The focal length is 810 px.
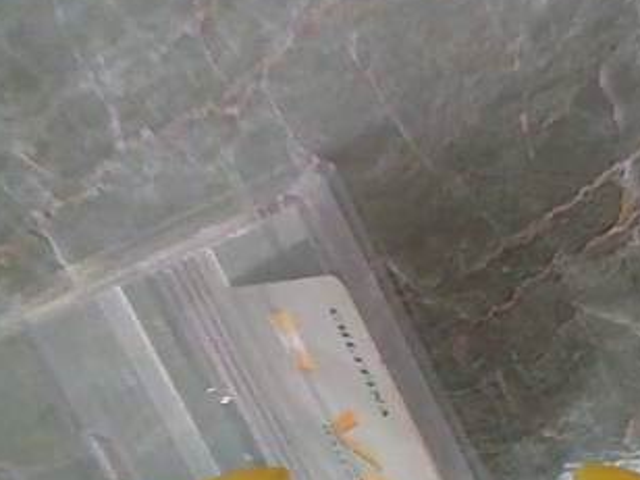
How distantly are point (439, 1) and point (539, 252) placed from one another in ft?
0.184

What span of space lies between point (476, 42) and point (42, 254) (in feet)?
0.396

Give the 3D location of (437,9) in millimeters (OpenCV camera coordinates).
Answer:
(24, -47, 161)

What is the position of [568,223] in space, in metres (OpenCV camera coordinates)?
(0.052, -0.003, 0.164)

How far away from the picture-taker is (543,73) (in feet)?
0.516

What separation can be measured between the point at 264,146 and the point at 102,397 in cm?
8.3

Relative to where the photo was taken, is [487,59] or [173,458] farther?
[173,458]

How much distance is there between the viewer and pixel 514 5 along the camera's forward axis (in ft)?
0.510

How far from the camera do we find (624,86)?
0.152m

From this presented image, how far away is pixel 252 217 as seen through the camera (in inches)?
7.44

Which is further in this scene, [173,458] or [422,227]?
[173,458]

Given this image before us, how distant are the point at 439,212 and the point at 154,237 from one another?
70 millimetres

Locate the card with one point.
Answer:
(360, 476)

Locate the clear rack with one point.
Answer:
[131,331]

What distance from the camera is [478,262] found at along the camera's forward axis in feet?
0.569

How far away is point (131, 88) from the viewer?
19.1 centimetres

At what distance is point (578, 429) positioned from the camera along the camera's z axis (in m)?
0.176

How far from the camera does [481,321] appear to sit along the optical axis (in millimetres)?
177
